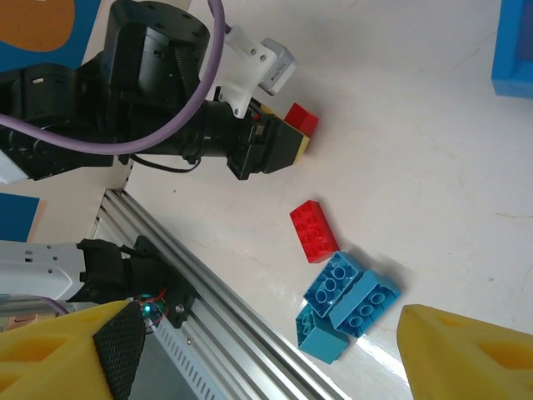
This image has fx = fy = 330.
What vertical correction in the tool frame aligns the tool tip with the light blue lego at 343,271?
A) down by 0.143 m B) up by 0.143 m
A) down by 0.143 m

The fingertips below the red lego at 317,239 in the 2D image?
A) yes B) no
A) yes

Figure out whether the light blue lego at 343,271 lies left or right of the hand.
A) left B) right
B) right

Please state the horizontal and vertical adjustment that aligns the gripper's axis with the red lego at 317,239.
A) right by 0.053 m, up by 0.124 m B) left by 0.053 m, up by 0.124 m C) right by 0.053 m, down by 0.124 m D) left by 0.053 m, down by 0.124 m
C) right by 0.053 m, down by 0.124 m

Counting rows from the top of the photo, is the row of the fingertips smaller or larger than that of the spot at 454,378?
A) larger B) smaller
B) smaller

